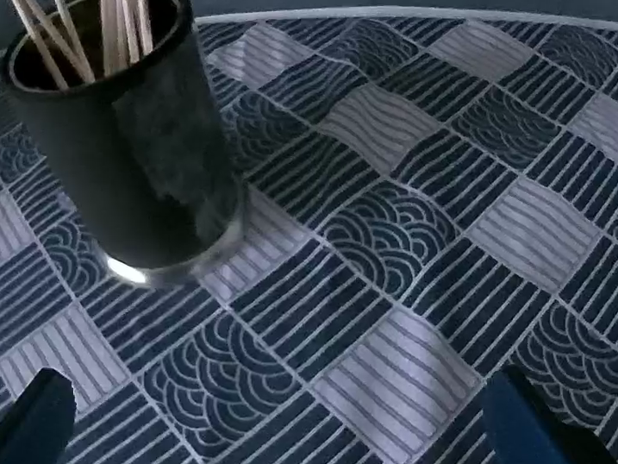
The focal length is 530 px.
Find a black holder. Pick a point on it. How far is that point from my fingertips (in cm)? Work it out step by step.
Where the fingertips would meet: at (276, 372), depth ~ 12.9 cm
Black holder: at (136, 149), depth ~ 26.0 cm
Forward = object depth - fingertip depth = 26.0 - 12.9 = 13.1 cm
Right of the fingertips ~ -7.0 cm
Down from the fingertips ~ -7.6 cm
Total distance = sqrt(forward**2 + right**2 + down**2) = sqrt(13.1**2 + (-7.0)**2 + (-7.6)**2) = 16.7 cm
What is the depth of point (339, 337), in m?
0.312
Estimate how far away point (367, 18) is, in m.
0.498
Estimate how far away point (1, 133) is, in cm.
47.8
